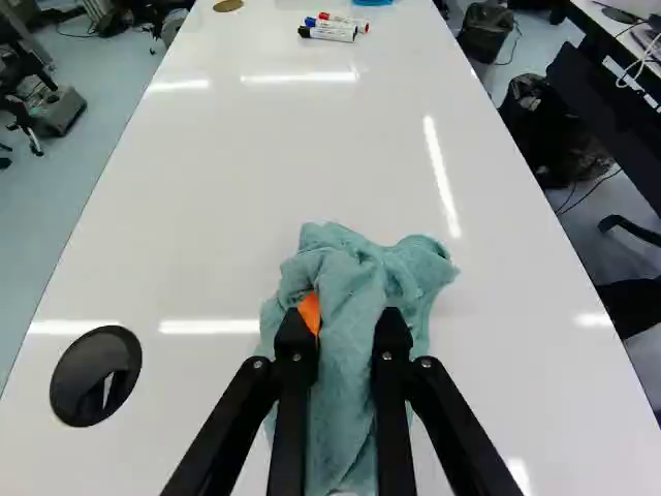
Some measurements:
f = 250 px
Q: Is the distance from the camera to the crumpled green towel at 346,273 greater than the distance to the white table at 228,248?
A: No
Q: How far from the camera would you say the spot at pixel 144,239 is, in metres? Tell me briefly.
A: That's 0.293 m.
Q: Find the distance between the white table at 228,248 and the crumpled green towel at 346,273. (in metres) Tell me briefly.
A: They're about 0.175 m apart.
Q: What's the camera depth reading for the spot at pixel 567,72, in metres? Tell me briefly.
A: It's about 0.680 m away.
